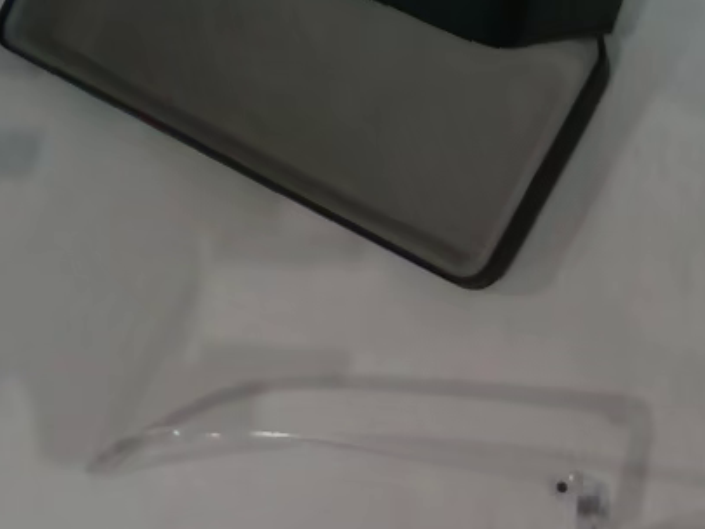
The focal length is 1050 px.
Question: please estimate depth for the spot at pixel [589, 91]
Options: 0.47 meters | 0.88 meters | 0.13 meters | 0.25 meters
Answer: 0.25 meters

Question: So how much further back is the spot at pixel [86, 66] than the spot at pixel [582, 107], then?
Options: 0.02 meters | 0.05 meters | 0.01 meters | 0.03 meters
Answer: 0.05 meters

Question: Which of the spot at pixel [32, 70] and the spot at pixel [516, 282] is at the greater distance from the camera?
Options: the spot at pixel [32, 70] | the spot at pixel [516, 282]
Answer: the spot at pixel [32, 70]

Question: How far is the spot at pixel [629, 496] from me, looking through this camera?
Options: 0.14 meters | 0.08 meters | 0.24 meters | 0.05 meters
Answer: 0.24 meters

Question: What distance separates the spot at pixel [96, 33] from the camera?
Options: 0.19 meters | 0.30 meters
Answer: 0.30 meters

